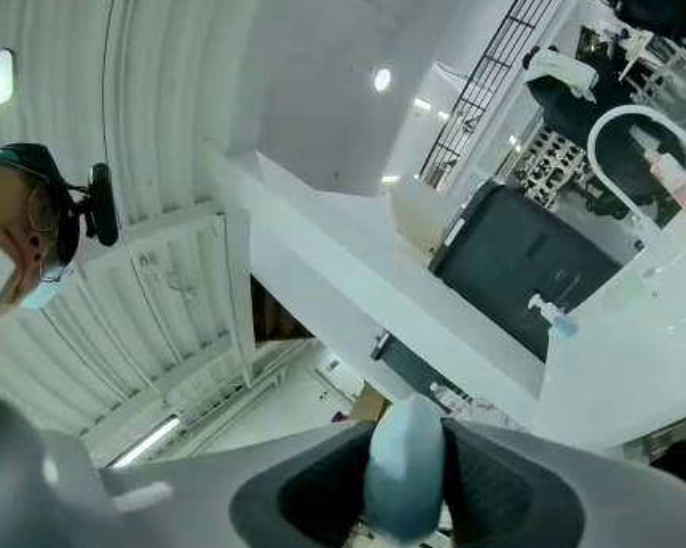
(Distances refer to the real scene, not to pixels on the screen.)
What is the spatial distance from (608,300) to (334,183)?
6546 millimetres

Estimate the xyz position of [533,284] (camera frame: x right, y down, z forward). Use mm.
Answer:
(743, 26, 757)

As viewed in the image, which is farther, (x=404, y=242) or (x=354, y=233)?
(x=404, y=242)

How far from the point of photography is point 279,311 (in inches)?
120.31

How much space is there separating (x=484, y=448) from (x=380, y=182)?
290.29 inches

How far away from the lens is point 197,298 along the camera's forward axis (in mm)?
2208

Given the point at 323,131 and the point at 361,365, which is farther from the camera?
the point at 323,131

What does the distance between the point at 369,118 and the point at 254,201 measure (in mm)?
5384

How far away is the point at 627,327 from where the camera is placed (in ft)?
0.94

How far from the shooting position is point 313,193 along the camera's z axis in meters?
1.26

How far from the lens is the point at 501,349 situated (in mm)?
751

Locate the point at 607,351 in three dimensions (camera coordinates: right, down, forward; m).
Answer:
(0.574, 0.163, 0.312)

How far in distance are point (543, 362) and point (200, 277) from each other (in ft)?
8.37

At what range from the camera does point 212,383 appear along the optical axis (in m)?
3.12

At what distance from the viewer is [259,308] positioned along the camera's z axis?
109.10 inches

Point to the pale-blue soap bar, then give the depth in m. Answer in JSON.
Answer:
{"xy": [407, 470], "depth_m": 0.071}

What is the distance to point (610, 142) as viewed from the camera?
0.56m

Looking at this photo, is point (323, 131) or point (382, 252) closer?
point (382, 252)
